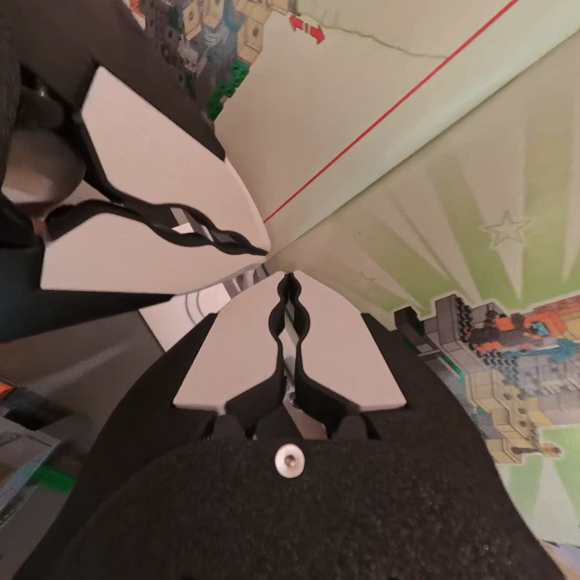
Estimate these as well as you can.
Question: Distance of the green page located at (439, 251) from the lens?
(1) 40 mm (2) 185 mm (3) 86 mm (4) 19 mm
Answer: 3

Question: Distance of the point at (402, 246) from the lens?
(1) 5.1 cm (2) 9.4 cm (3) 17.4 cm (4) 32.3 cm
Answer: 2

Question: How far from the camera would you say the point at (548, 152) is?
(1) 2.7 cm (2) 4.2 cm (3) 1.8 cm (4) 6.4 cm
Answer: 4

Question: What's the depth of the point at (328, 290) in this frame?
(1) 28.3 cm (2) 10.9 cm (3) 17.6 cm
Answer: 2

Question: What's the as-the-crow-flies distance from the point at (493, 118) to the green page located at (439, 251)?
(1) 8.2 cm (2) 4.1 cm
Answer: 2

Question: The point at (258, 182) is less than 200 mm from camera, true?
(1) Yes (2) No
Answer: 1

